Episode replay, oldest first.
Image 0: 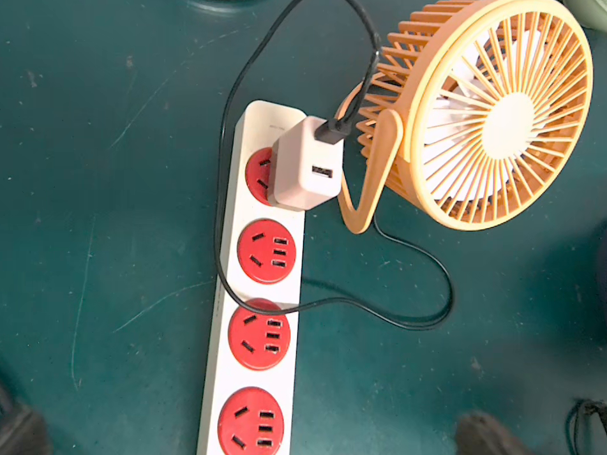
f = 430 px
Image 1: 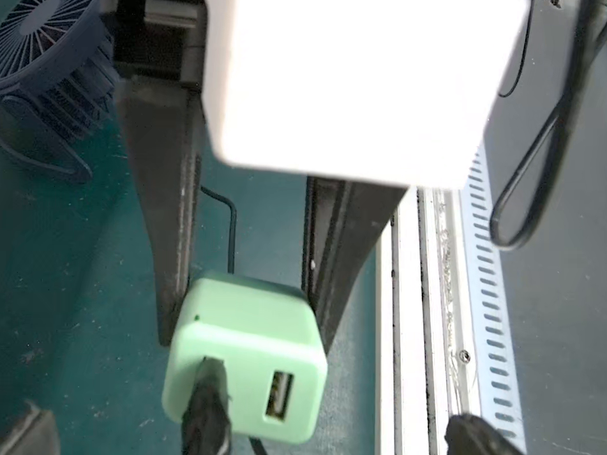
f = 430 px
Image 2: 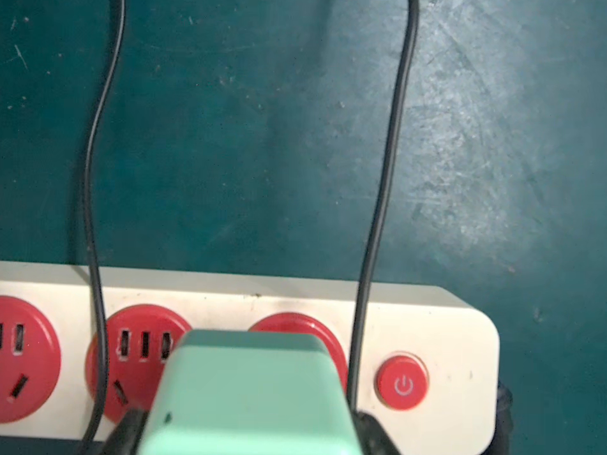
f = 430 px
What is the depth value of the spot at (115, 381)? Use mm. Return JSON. {"value_mm": 127}
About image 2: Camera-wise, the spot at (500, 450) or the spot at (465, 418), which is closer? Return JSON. {"value": "spot at (465, 418)"}
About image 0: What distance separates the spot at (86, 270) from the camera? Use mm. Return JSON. {"value_mm": 242}
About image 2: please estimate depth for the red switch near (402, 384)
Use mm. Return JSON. {"value_mm": 139}
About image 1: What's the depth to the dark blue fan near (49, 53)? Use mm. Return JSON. {"value_mm": 247}
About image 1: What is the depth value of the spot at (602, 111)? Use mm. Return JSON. {"value_mm": 610}
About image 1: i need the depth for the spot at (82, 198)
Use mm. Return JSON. {"value_mm": 329}
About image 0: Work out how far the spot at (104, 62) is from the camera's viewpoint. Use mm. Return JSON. {"value_mm": 268}
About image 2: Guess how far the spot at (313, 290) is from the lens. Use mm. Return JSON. {"value_mm": 145}
